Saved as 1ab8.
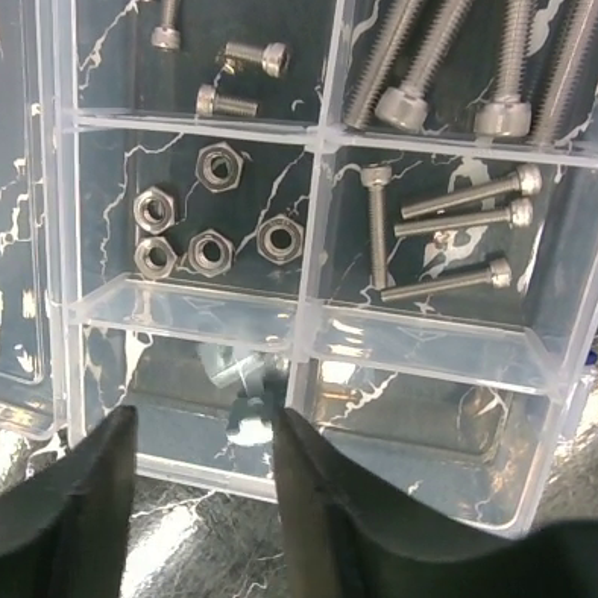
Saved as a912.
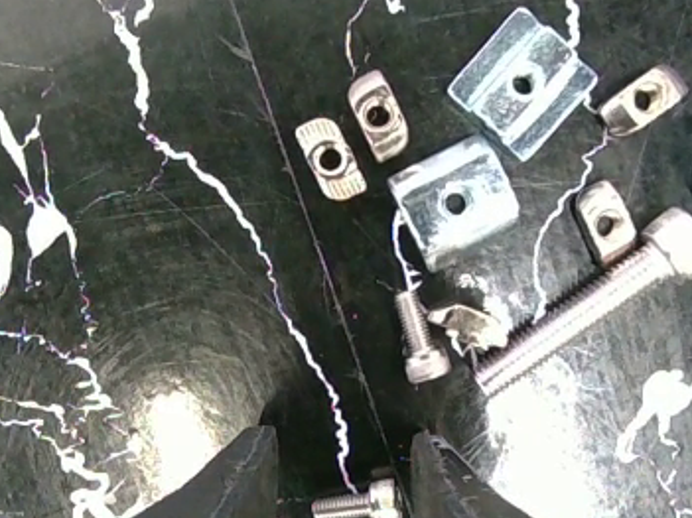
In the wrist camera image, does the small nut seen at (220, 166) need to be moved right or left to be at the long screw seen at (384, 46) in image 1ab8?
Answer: right
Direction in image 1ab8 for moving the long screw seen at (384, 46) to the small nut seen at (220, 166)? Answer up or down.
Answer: down
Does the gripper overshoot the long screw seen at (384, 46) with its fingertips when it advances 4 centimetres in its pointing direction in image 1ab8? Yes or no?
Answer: no
